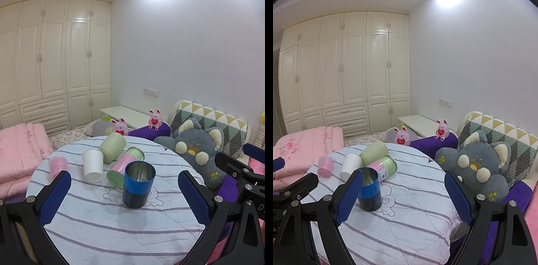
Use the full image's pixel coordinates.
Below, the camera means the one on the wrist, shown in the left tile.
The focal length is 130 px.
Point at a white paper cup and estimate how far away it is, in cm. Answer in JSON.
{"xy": [93, 165], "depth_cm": 35.6}
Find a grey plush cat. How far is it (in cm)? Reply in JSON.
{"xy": [202, 149], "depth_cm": 76.0}
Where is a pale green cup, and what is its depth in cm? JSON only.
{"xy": [113, 147], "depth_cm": 43.9}
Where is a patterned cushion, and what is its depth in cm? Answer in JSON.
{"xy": [210, 120], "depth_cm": 84.5}
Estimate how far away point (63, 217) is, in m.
0.241
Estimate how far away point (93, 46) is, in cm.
172.0
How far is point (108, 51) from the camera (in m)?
1.906
